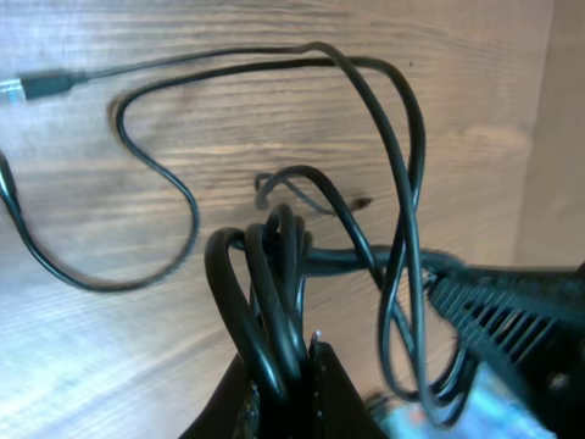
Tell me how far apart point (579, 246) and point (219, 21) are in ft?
2.319

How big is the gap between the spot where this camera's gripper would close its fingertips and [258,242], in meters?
0.029

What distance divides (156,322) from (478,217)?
0.537 metres

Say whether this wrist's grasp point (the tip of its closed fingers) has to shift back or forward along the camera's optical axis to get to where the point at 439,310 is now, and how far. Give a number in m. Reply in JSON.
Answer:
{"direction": "forward", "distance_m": 0.086}

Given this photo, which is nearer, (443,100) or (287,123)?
(287,123)

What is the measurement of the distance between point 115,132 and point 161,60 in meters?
0.062

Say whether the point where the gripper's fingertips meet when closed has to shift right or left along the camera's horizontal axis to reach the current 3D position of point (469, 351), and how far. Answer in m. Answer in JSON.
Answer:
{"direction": "right", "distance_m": 0.082}

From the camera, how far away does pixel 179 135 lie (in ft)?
0.998

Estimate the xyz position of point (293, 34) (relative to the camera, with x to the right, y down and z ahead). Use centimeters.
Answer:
(0.0, -16.2, 34.8)

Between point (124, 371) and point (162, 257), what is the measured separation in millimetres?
96

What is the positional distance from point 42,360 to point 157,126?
0.185 metres

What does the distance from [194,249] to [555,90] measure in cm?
68.8

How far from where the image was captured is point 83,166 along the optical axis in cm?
26.6

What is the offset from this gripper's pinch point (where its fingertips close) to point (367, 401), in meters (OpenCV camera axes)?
(0.107, 0.224, 0.464)

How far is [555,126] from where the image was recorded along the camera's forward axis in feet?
2.260

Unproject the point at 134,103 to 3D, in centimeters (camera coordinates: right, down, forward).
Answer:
(-11.1, -8.2, 27.8)

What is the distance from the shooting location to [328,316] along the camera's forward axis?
1.519 ft

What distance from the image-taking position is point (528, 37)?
628mm

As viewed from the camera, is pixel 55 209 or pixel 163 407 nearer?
pixel 55 209

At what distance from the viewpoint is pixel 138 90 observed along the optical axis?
0.278m

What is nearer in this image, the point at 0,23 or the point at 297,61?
the point at 0,23

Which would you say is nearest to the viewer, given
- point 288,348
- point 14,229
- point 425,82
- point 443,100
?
point 288,348

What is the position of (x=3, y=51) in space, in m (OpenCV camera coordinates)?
(-0.167, -0.097, 0.227)

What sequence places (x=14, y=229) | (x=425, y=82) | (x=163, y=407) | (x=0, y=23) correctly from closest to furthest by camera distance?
1. (x=0, y=23)
2. (x=14, y=229)
3. (x=163, y=407)
4. (x=425, y=82)

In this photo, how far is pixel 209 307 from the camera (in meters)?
0.356

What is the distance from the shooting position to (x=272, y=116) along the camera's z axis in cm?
35.3

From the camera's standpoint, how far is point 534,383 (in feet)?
0.556
